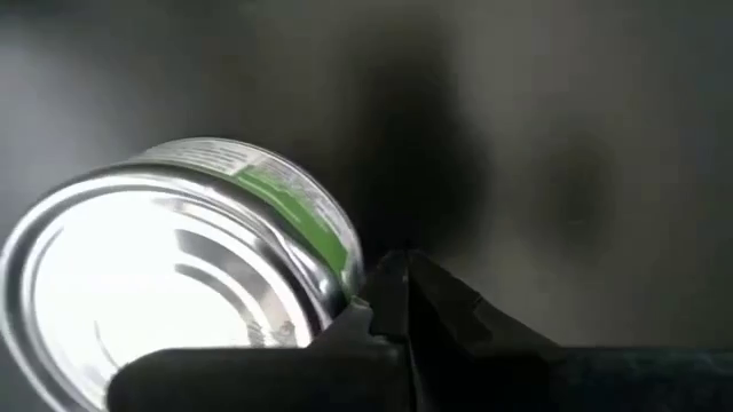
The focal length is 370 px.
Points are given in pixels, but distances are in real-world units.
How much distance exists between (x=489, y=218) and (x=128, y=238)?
105mm

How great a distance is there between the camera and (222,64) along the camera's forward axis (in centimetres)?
10.2

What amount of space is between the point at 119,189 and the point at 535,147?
116mm

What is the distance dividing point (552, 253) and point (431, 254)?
3.7cm

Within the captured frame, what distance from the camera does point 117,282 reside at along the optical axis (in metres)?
0.110

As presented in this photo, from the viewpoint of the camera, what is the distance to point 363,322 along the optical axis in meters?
0.064

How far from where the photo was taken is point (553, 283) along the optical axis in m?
0.114

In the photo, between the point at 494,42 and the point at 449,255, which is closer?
the point at 494,42

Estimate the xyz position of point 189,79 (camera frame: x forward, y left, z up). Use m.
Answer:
(0.104, 0.050, 0.037)

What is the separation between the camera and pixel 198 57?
0.335 feet

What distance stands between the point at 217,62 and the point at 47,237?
0.073 meters

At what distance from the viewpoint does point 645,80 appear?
0.306 feet

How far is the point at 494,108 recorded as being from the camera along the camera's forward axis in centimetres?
9.9

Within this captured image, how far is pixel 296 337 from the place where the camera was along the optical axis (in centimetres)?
10.8

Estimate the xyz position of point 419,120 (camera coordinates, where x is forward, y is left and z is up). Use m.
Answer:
(0.102, -0.015, 0.024)
